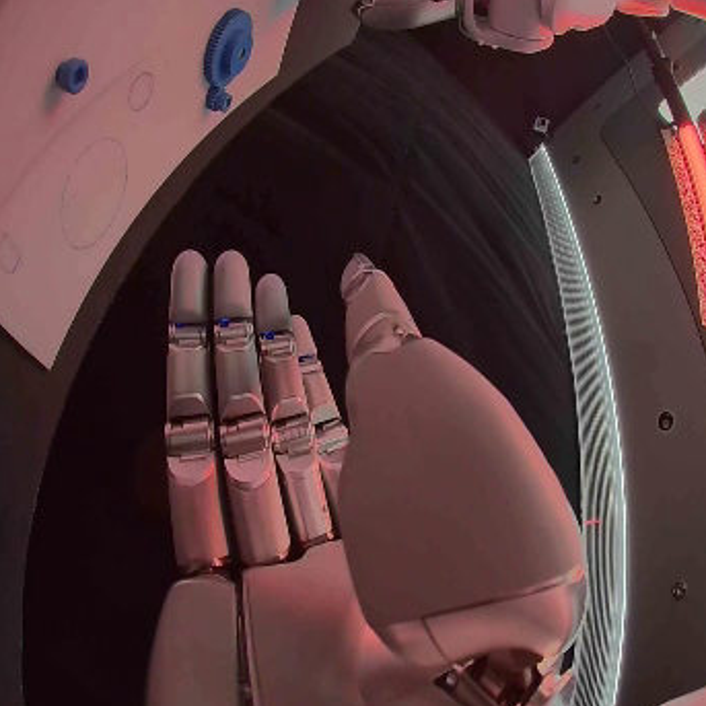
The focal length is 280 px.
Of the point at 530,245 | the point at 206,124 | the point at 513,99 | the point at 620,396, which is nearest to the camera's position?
the point at 206,124

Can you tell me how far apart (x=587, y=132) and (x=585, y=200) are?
2.551 ft

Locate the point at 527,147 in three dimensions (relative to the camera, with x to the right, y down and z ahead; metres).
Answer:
(2.002, -2.003, 2.530)

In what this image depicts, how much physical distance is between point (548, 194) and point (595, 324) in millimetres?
1432

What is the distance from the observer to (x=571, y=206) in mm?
1919

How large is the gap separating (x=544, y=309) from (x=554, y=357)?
0.268 m

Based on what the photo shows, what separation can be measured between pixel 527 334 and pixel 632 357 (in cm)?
80.7

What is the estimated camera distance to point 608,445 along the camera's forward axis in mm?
1165

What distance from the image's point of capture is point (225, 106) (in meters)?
0.213

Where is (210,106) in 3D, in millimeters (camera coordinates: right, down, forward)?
(-139, -187, 208)

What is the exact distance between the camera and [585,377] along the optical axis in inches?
57.46

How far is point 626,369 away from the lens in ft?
3.870

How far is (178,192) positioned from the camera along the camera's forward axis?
0.867 feet

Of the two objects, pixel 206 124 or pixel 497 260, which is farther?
pixel 497 260

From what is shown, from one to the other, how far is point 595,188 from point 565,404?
165.7cm

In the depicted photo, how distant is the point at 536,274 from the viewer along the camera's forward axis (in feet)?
5.332

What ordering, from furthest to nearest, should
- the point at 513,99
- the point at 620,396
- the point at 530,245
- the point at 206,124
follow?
the point at 513,99, the point at 530,245, the point at 620,396, the point at 206,124

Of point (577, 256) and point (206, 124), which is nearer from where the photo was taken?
point (206, 124)

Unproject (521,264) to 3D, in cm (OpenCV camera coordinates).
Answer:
(104.3, -46.0, 149.7)

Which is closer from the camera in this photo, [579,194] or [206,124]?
[206,124]

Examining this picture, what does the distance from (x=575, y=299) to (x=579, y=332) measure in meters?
0.253

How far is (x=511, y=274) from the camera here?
1.343 meters

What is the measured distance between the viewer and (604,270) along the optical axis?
58.57 inches
